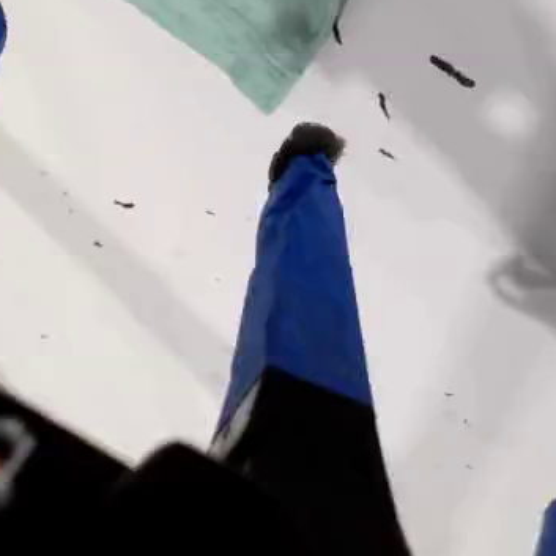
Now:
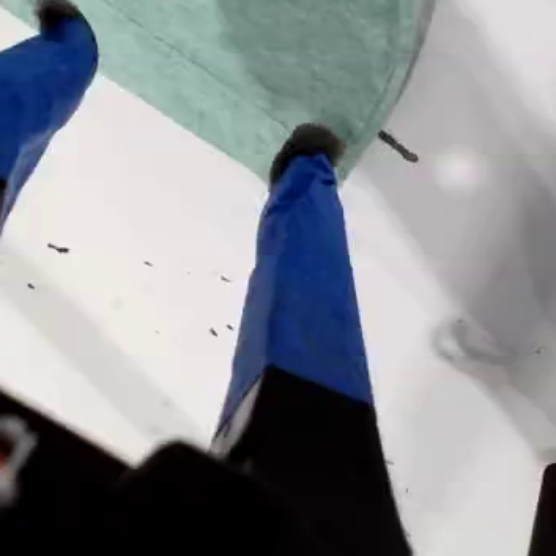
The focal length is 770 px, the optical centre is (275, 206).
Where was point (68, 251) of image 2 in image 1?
[133, 206]
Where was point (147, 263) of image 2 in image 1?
[209, 213]
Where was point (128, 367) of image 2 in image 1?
[191, 317]
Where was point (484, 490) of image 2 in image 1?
[540, 419]
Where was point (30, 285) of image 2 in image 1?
[97, 243]
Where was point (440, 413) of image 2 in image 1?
[496, 344]
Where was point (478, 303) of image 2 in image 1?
[531, 231]
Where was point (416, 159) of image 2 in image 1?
[472, 85]
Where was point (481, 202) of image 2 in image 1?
[533, 129]
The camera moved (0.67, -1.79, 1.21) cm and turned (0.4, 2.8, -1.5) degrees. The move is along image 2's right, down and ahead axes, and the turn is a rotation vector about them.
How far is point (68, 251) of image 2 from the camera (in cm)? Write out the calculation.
In image 1: (133, 206)
Lens distortion: small
Corrected for the turn = (133, 206) rotated by (-0.4, -2.8, 1.5) degrees = (94, 207)
Disparity in y = 207 - 251 = -44 px
Pixels from centre = 207 - 206 = 1 px
Depth = (focal length * move down - pixels from centre * move ahead) / disparity = (770 * (-1.79) - 1 * 1.21) / (-44) = (-1378.3 - 1.21) / (-44) = -1379.51 / (-44) = 31.4 cm
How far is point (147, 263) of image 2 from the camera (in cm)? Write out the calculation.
In image 1: (209, 213)
Lens distortion: small
Corrected for the turn = (209, 213) rotated by (-0.4, -2.8, 1.5) degrees = (171, 216)
Disparity in y = 216 - 263 = -47 px
Pixels from centre = 216 - 206 = 10 px
Depth = (focal length * move down - pixels from centre * move ahead) / disparity = (770 * (-1.79) - 10 * 1.21) / (-47) = (-1378.3 - 12.1) / (-47) = -1390.4 / (-47) = 29.6 cm
